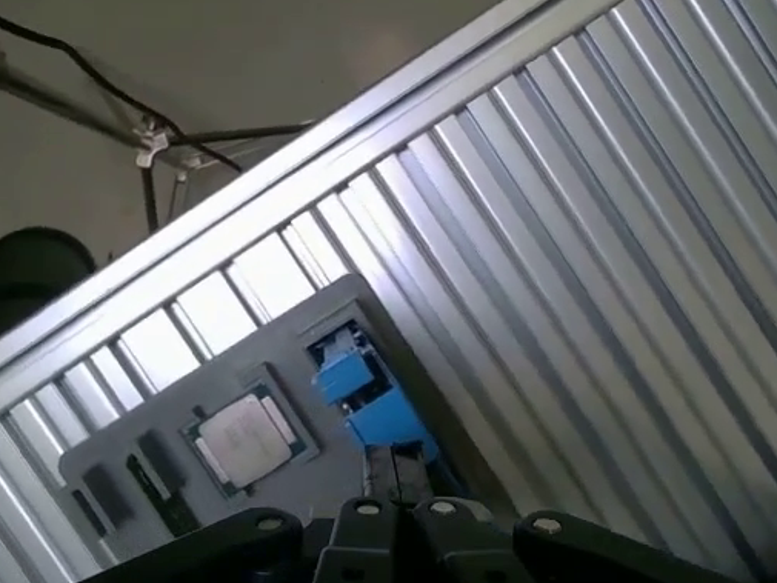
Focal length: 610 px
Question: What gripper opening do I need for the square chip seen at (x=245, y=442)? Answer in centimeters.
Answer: 4.7 cm

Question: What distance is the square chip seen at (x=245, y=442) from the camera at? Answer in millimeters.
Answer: 331 mm

